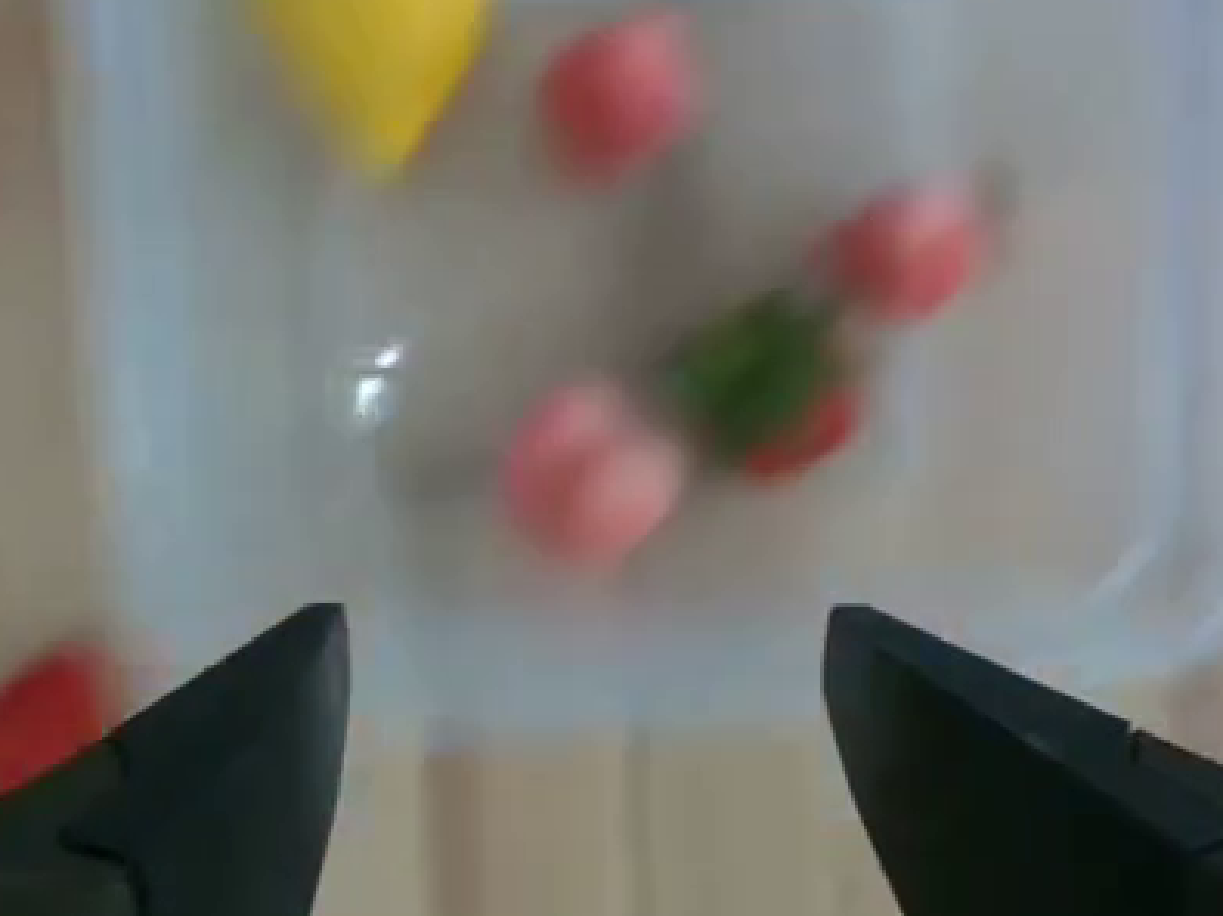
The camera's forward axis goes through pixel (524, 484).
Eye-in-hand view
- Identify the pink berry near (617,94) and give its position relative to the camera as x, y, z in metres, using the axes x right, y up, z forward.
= (0.020, 0.077, 0.202)
